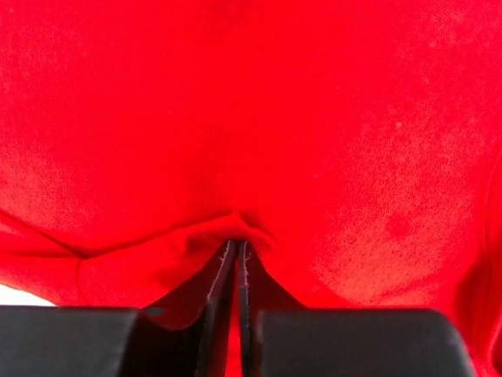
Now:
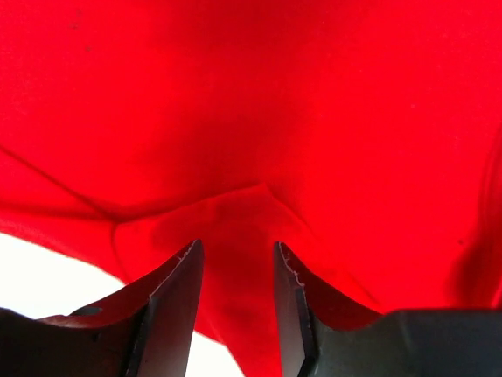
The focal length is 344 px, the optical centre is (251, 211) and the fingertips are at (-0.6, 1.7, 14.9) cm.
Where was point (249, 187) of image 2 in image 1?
[221, 217]
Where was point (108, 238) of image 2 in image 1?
[73, 273]
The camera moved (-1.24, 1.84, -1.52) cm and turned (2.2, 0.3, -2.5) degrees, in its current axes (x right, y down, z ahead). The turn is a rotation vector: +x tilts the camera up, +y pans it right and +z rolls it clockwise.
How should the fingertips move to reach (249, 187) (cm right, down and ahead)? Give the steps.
Same point in image 1: (221, 217)
Lens distortion: small
Without the rotation = (221, 217) rotated by (-2.2, -0.3, 2.5) degrees = (219, 229)
Disparity in y = 229 − 187 = 42 px
Pixels from centre = 229 − 211 = 18 px
Depth = (focal length × move down − pixels from centre × move ahead) / disparity = (344 × 1.84 − 18 × (-1.52)) / 42 = (632.96 − (-27.36)) / 42 = 660.32 / 42 = 15.7 cm
Right of the camera = (x − centre x) × depth / focal length = (249 − 251) × 15.7 / 344 = -0.1 cm
Down from the camera = (y − centre y) × depth / focal length = (187 − 211) × 15.7 / 344 = -1.1 cm
Offset = (right, down, depth) − fingertips = (-0.1, -1.1, 15.7) − (-0.6, 1.7, 14.9) = (0.5, -2.8, 0.8) cm
Between the fingers? no
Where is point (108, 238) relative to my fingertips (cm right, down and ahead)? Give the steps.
Same point in image 1: (73, 273)
Lens distortion: small
Without the rotation = (73, 273) rotated by (-2.2, -0.3, 2.5) degrees = (67, 279)
Disparity in x = 67 − 108 = -41 px
Pixels from centre = 67 − 251 = -184 px
Depth = (focal length × move right − pixels from centre × move ahead) / disparity = (344 × (-1.24) − (-184) × (-1.52)) / (-41) = (-426.56 − 279.68) / (-41) = -706.24 / (-41) = 17.2 cm
Right of the camera = (x − centre x) × depth / focal length = (108 − 251) × 17.2 / 344 = -7.1 cm
Down from the camera = (y − centre y) × depth / focal length = (238 − 211) × 17.2 / 344 = 1.3 cm
Offset = (right, down, depth) − fingertips = (-7.1, 1.3, 17.2) − (-0.6, 1.7, 14.9) = (-6.5, -0.4, 2.3) cm
Between the fingers? no
